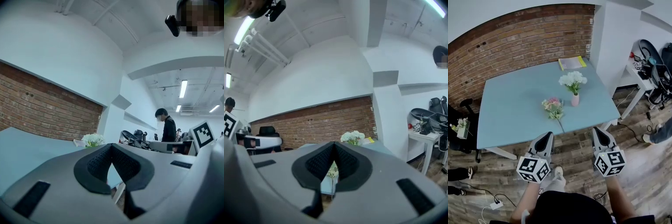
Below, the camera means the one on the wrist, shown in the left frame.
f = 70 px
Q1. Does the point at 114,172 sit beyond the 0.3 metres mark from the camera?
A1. Yes

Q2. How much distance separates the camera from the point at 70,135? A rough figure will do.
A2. About 0.82 metres

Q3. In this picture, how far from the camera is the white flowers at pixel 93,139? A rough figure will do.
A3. About 0.43 metres

